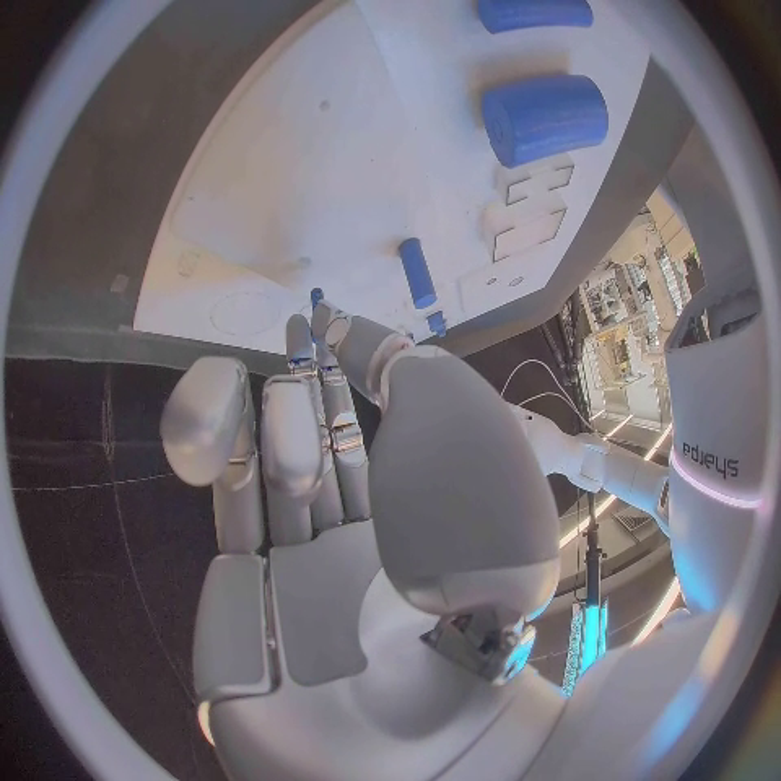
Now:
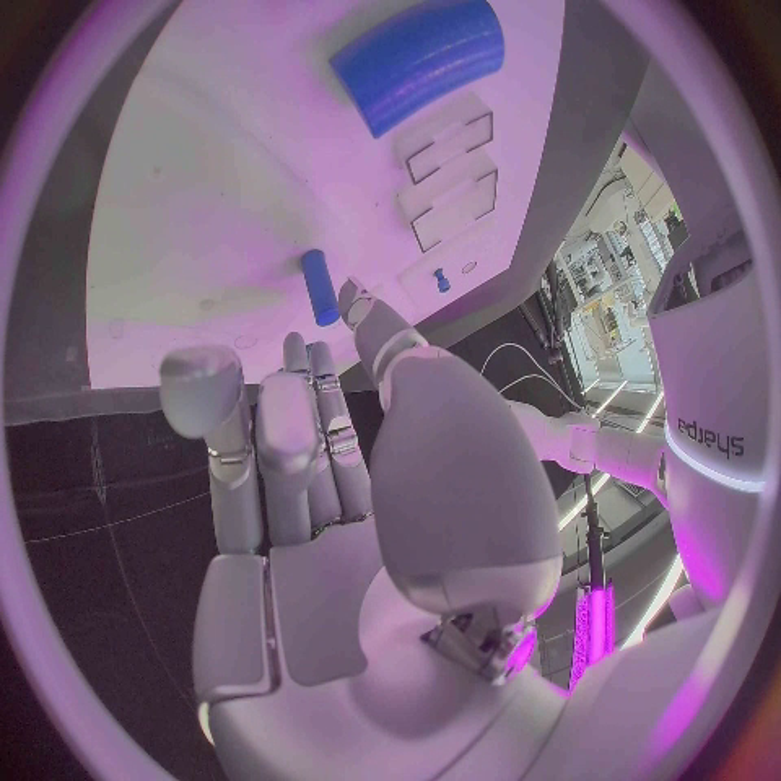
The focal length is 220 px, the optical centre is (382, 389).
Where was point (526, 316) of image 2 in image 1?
[546, 335]
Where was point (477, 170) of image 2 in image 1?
[552, 205]
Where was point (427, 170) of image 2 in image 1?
[518, 196]
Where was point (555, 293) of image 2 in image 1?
[576, 318]
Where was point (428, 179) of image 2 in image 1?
[517, 204]
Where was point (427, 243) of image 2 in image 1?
[498, 255]
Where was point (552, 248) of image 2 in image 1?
[582, 275]
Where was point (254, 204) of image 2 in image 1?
[387, 180]
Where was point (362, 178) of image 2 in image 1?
[468, 188]
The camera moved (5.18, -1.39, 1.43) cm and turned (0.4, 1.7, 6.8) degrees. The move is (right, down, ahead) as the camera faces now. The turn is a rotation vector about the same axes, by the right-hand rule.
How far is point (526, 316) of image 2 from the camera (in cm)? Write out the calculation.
Match in image 1: (546, 335)
Lens distortion: too large to triangulate
Estimated depth: about 67.2 cm
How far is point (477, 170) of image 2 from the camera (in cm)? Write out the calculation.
Match in image 1: (552, 205)
Lens distortion: too large to triangulate
Estimated depth: about 10.6 cm
